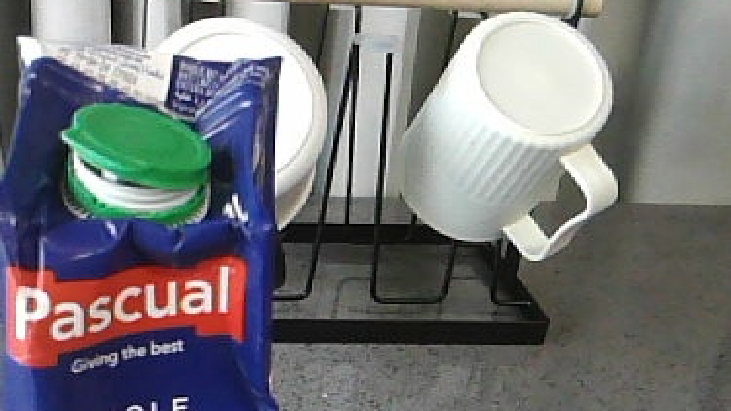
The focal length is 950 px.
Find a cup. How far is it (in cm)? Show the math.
Pixel: (521, 100)
Endpoints: (463, 240), (588, 42)
Span in the image = √((588 − 463)² + (240 − 42)²) = 234 px
Actual span ≈ 11.5 cm
Distance from the camera = focal length × actual span ÷ span in the image = 950 × 11.5 ÷ 234 = 46.7 cm
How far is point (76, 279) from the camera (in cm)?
19.2
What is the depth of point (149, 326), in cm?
20.3
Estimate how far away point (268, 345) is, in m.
0.216
